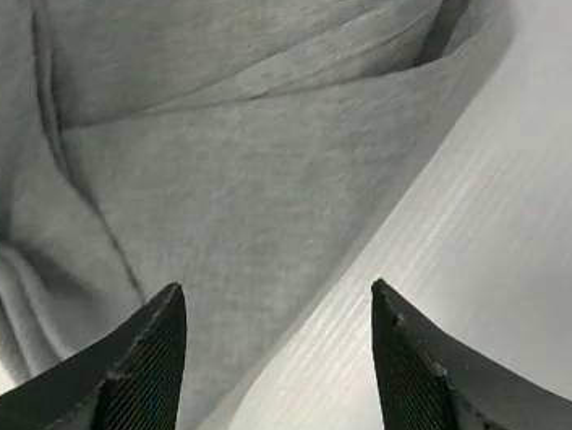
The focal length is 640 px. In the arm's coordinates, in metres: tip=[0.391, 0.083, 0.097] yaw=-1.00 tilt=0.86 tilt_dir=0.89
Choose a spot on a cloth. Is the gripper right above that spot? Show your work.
Cloth: at (169, 51)
Going straight down, the gripper lands at: (355, 260)
Gap right in the picture ≈ -0.072 m
Gap up in the picture ≈ 0.078 m
Picture right, in the arm's axes = (cos(yaw), sin(yaw)) = (cos(-1.00), sin(-1.00)) = (0.540, -0.841)
Picture up, in the arm's axes = (-sin(yaw), cos(yaw)) = (0.841, 0.540)
Move = gap right * picture right + gap up * picture up = -0.072 * (0.540, -0.841) + 0.078 * (0.841, 0.540) = (0.027, 0.103) m
Goal = tip + move = (0.391, 0.083) + (0.027, 0.103) = (0.418, 0.186) m
Distance to move = sqrt(0.027^2 + 0.103^2) = 0.106 m
Lined up (within 0.02 m)? 0.106 >= 0.02, so no
